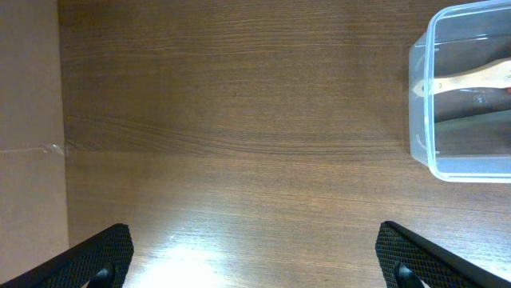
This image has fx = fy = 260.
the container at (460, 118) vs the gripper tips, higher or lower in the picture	higher
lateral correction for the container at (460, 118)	right
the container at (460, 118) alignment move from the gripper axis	28 cm to the right, then 5 cm down
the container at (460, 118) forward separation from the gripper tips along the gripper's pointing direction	27 cm
